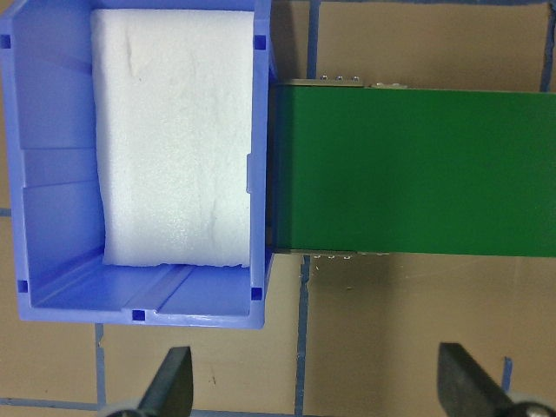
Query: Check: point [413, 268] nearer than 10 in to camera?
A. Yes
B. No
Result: B. No
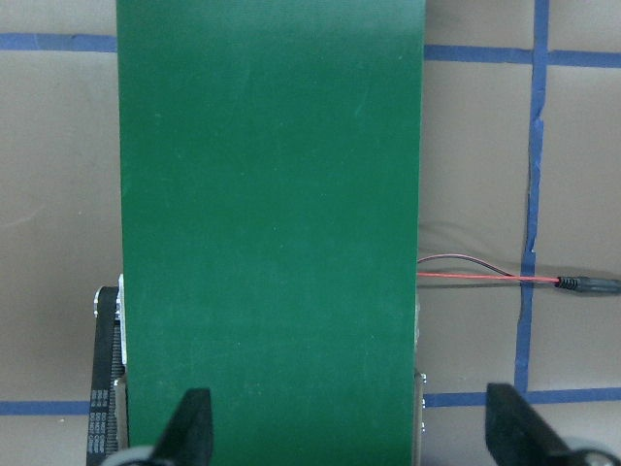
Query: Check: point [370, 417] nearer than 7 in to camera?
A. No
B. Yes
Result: A. No
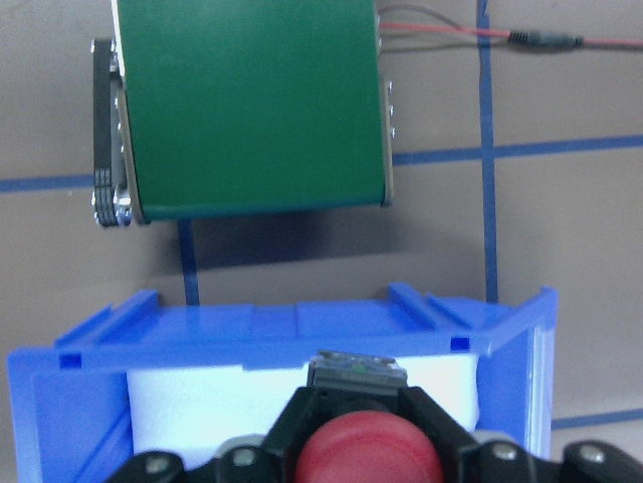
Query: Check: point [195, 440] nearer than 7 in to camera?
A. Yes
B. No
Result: B. No
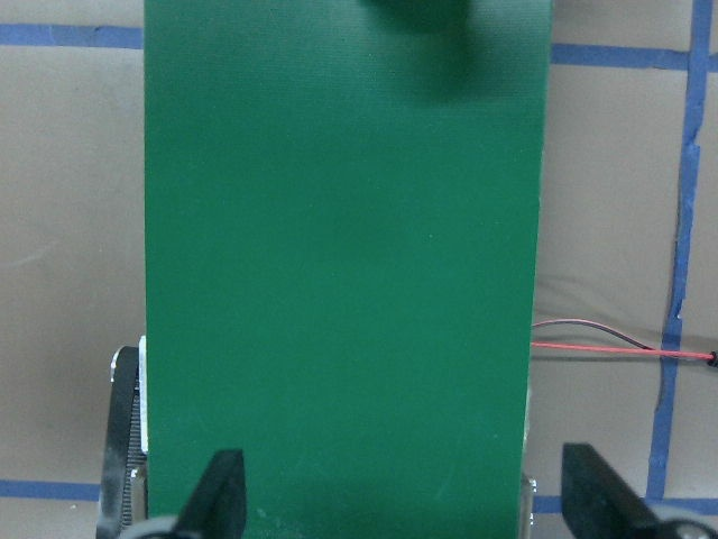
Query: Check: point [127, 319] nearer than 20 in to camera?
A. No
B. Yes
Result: B. Yes
